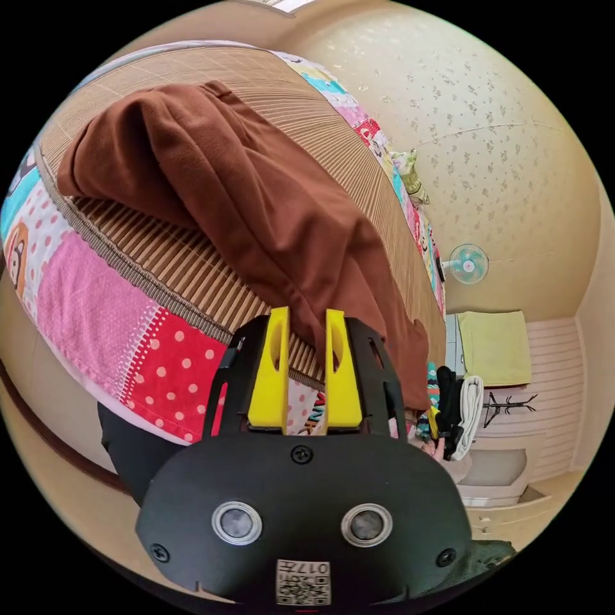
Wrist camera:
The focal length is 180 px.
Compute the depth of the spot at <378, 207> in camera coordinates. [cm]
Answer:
50.5 centimetres
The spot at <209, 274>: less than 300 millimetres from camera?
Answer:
yes
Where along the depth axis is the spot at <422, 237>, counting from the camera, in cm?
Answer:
111.3 centimetres
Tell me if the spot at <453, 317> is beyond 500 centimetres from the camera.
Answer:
no
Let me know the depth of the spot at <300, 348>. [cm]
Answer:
22.5 centimetres
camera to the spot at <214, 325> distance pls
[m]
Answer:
0.158 metres
